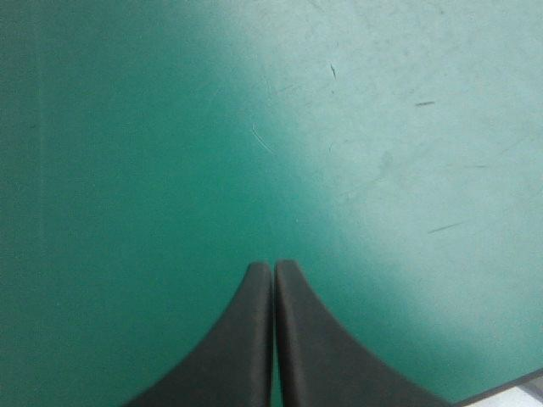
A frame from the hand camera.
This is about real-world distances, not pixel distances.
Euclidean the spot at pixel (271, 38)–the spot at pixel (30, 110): 15.9 cm
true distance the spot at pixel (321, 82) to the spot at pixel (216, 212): 8.7 cm
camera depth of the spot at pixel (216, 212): 21.8 cm
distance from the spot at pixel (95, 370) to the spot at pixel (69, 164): 11.5 cm
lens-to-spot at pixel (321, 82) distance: 22.0 cm
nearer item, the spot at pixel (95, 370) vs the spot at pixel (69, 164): The spot at pixel (95, 370)
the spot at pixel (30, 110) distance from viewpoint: 26.7 cm
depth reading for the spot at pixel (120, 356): 21.5 cm
